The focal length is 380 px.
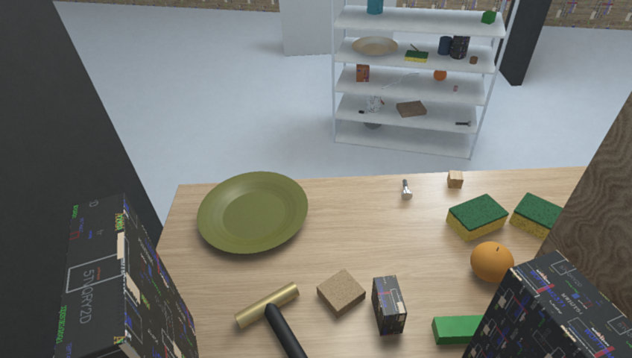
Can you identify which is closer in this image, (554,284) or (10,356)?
(554,284)

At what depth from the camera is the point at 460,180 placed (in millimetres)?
817

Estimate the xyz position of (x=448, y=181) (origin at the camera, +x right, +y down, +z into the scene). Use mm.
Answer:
(294, 6, 840)

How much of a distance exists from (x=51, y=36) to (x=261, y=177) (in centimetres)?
45.6

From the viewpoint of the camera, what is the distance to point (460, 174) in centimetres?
82.8

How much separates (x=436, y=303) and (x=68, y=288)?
53.1cm

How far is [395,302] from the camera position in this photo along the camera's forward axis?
0.57 metres

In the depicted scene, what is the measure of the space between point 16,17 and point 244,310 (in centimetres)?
54.9

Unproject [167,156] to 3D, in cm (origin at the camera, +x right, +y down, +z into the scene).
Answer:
(-84.3, -12.5, 214.6)

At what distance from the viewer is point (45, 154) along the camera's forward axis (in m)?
0.59

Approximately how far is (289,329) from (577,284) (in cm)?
40.6

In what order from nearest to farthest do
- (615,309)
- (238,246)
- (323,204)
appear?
1. (615,309)
2. (238,246)
3. (323,204)

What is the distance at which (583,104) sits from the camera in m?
2.35

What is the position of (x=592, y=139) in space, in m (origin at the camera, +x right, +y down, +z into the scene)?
(1.525, -0.216, 2.090)

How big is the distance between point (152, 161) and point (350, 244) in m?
1.72

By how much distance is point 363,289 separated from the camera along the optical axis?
636 mm

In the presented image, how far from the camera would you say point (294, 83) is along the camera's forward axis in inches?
106.54

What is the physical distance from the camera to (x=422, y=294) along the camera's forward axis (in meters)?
0.65

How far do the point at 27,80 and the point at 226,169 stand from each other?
1487mm

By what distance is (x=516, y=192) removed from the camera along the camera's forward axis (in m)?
0.82

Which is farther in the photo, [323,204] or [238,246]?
[323,204]

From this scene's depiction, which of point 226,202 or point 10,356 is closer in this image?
point 10,356

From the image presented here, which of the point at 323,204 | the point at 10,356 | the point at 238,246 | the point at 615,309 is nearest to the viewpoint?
the point at 615,309
